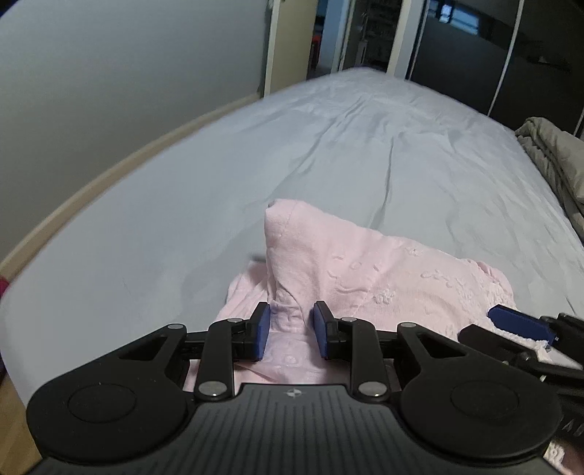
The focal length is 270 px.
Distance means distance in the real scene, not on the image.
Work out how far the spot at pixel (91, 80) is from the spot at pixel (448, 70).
247.9 centimetres
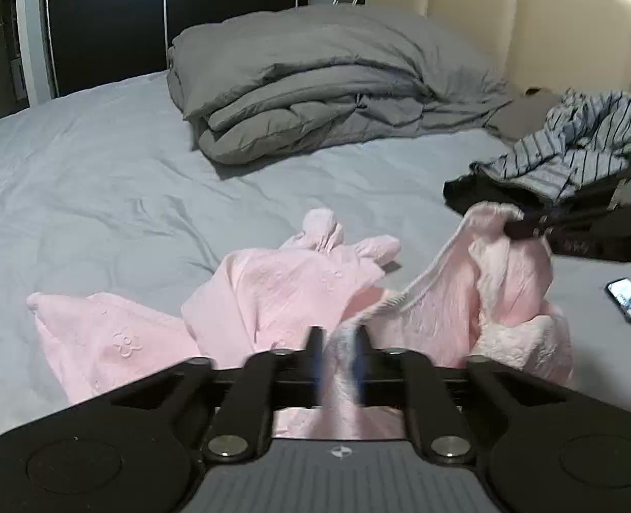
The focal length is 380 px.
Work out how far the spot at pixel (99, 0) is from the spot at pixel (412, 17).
189.0 centimetres
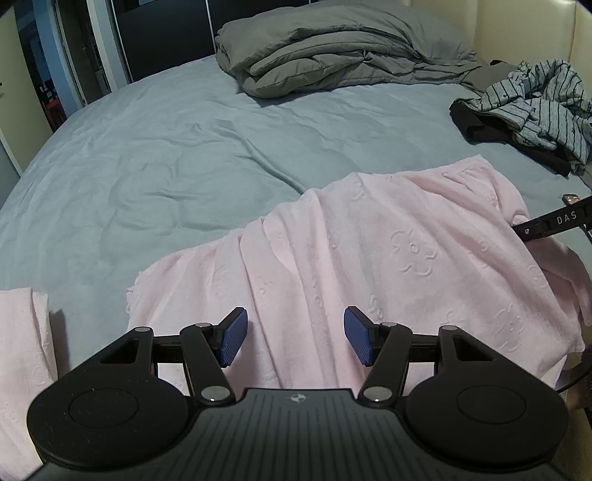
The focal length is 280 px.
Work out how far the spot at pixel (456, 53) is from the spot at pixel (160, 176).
103.2 centimetres
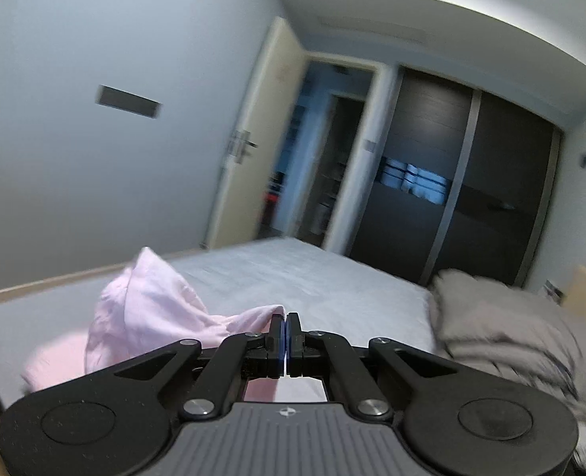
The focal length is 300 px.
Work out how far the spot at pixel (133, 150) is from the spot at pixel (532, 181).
304.3 centimetres
